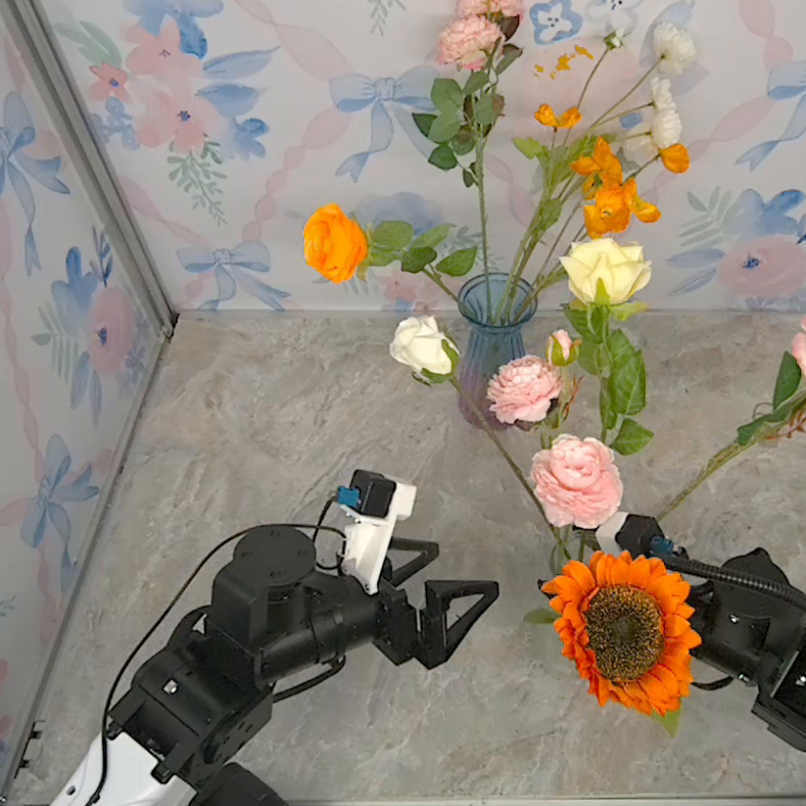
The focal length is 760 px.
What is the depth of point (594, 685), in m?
0.456
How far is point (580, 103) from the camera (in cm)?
87.9
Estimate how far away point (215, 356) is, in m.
1.188
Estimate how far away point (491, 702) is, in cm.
85.6
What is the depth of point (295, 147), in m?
1.040
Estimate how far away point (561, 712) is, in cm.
84.9
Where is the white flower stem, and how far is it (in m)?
(648, 108), 0.885 m
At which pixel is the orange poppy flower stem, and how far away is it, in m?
(601, 199), 0.831 m
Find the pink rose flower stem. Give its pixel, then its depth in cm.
(461, 106), 87.8 cm
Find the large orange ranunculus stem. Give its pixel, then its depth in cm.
(337, 244), 71.9 cm
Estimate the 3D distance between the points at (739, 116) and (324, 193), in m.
0.579
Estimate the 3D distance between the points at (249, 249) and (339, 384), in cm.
25.3
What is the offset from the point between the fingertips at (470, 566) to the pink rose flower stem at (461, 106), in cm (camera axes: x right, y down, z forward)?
-1.5, -48.6, 19.3
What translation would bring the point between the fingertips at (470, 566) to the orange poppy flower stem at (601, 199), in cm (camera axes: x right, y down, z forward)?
14.0, -36.7, 14.6
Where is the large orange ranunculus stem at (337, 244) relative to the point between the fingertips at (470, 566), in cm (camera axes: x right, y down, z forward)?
-12.6, -29.6, 3.4
